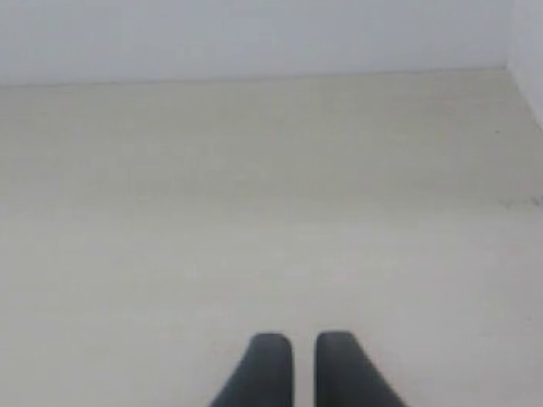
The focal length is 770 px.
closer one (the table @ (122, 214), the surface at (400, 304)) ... surface at (400, 304)
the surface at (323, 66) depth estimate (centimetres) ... 66.8
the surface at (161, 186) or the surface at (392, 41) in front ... surface at (161, 186)
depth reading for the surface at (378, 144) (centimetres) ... 56.2
